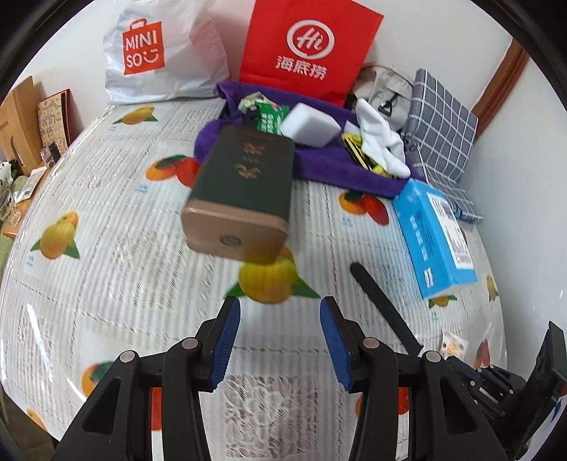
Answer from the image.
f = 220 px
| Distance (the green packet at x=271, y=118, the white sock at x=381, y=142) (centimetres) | 17 |
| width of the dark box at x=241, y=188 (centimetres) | 7 |
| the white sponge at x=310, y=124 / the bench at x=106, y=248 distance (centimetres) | 28 |
